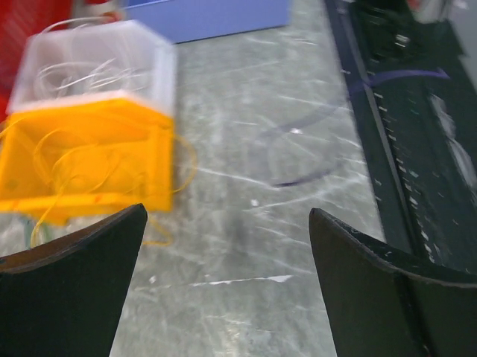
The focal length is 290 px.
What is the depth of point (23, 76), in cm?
35.3
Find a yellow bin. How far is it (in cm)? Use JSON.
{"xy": [88, 159], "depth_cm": 38.9}
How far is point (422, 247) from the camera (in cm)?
30.1
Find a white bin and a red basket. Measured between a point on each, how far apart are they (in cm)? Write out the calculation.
White bin: pixel (82, 65), depth ≈ 39.4 cm
Red basket: pixel (24, 18), depth ≈ 38.2 cm
Offset across the image ≈ 9.0 cm
Depth offset = 39.4 - 38.2 = 1.2 cm
Total distance = √(offset across the image² + depth offset²) = √(9.0² + 1.2²) = 9.1 cm
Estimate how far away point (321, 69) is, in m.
0.398
